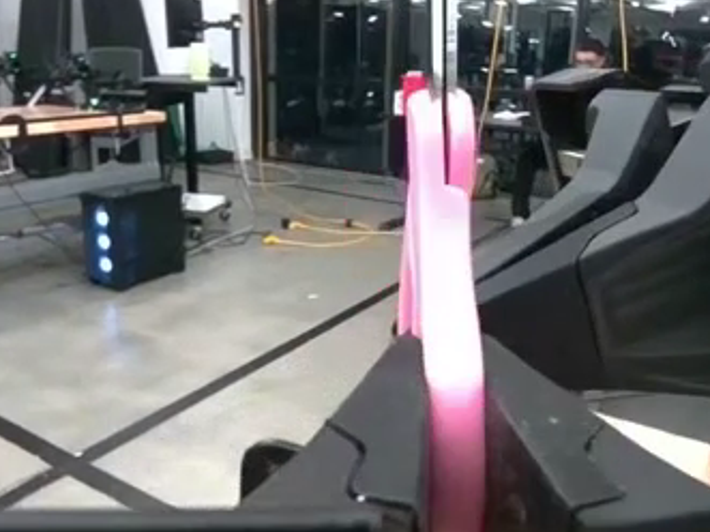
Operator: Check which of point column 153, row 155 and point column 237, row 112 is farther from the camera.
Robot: point column 237, row 112
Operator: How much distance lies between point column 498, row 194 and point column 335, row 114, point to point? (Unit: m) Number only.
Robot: 1.57
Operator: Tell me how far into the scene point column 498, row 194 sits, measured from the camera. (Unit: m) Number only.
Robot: 5.31
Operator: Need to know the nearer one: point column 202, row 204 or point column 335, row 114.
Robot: point column 202, row 204
